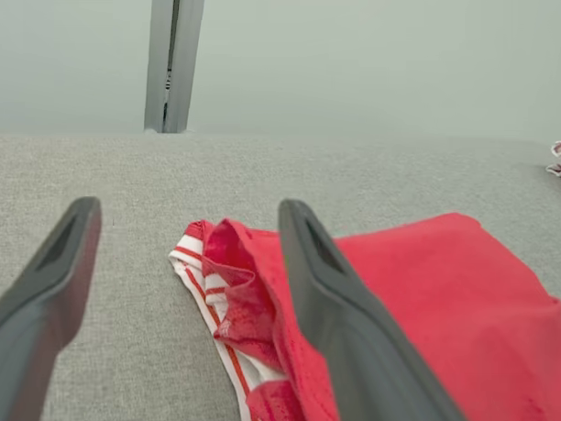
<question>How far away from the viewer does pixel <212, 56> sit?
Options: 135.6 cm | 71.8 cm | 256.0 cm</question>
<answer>71.8 cm</answer>
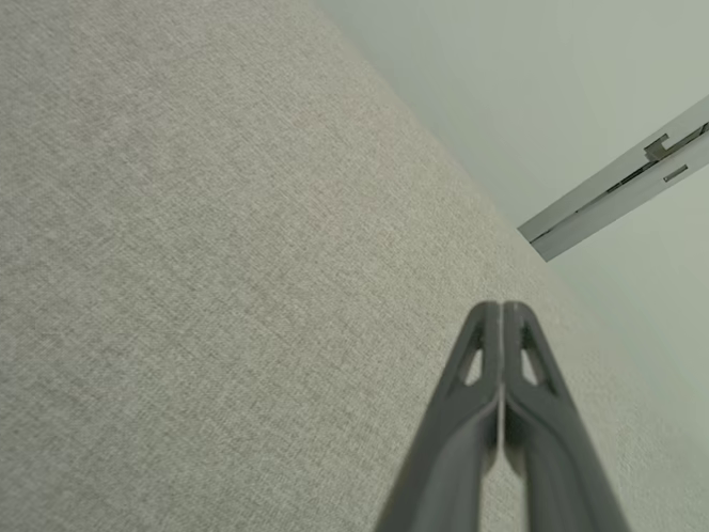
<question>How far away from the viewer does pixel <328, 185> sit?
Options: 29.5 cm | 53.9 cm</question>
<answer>29.5 cm</answer>
